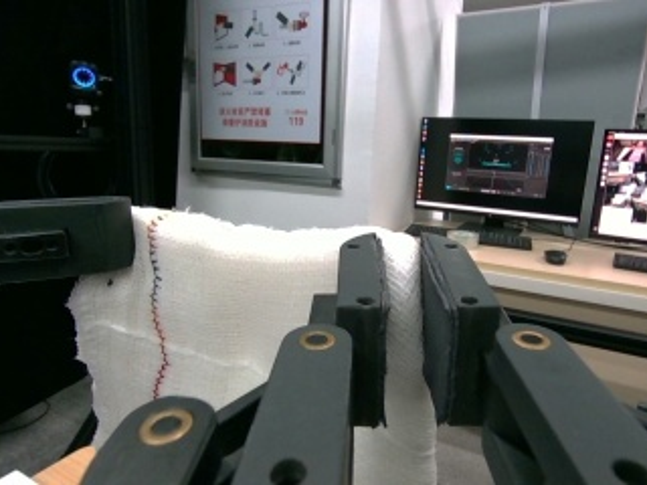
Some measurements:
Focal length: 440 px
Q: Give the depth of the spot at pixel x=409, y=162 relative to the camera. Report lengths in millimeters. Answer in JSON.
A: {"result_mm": 1646}
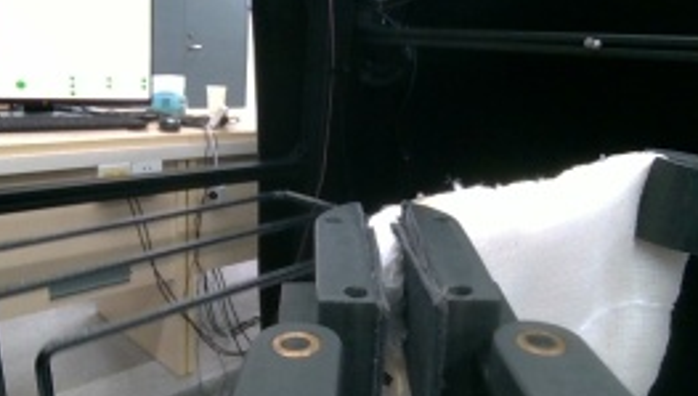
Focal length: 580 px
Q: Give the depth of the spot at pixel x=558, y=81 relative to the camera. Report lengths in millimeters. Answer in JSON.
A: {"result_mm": 1164}
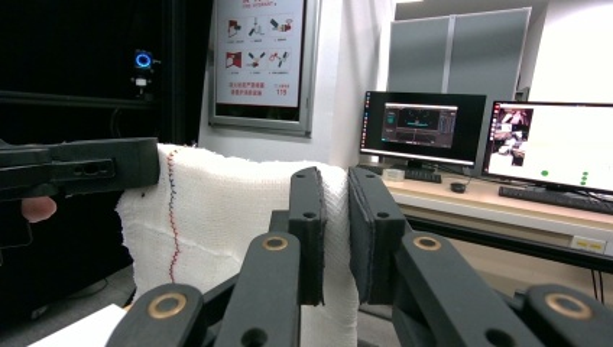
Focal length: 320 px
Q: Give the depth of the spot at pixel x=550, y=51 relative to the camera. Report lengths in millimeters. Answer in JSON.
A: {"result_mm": 2219}
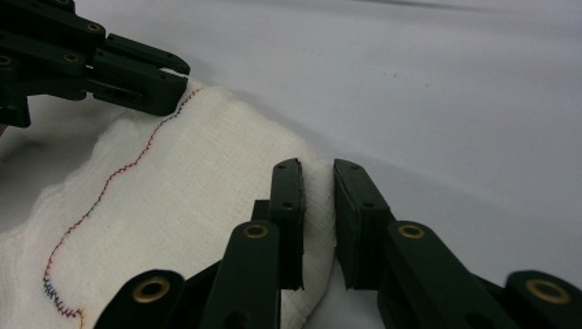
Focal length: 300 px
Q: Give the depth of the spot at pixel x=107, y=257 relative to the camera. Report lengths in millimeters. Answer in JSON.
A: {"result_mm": 102}
